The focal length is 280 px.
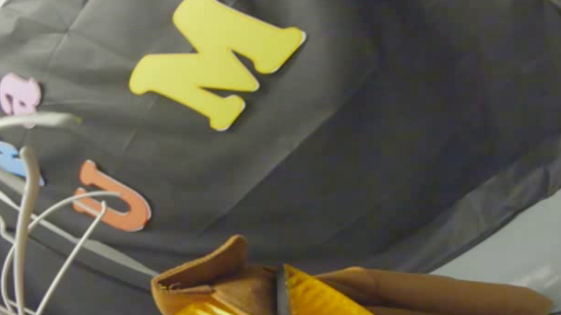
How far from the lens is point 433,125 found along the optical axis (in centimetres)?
65.1

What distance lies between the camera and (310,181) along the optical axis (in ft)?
2.602

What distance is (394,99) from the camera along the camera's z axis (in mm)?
617

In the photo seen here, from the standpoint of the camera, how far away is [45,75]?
50.1 cm

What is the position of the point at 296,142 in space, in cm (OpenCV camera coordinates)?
(4.1, -4.4, 71.6)

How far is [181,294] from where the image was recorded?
0.324 feet

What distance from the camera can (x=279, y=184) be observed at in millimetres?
791

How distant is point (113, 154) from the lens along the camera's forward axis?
0.683 m

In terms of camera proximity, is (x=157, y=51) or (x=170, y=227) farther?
(x=170, y=227)

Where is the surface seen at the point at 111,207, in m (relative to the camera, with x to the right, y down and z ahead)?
(-0.533, 0.167, 0.748)

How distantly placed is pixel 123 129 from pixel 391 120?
695mm

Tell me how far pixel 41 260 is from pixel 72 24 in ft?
2.934

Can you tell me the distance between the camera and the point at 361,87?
1.982 ft

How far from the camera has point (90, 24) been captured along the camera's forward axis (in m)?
0.437

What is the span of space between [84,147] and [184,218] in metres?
0.396

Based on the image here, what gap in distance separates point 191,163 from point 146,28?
428 millimetres

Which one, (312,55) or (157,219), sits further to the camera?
(157,219)

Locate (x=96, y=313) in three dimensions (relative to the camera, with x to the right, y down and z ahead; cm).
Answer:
(-68.6, 64.3, 69.4)

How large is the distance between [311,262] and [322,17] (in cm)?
91.7

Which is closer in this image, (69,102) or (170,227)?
(69,102)
